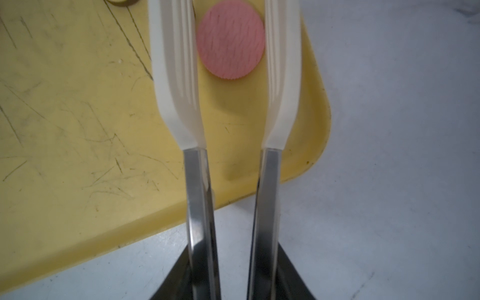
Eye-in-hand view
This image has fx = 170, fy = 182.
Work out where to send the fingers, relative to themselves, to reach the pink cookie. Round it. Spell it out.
zero centimetres to the left / ten centimetres up / five centimetres forward
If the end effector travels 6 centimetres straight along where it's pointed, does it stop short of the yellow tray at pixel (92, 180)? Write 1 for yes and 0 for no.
0
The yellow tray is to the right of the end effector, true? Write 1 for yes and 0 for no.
0
